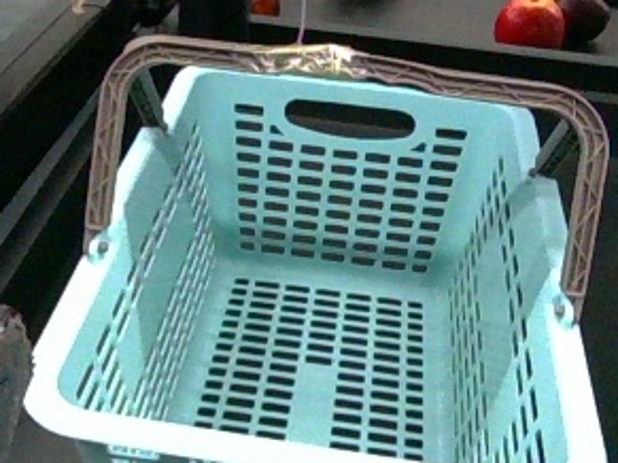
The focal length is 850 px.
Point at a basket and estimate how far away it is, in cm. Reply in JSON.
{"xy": [311, 368], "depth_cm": 69.8}
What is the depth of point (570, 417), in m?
0.42
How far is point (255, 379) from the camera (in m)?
0.69
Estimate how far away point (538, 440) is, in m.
0.45
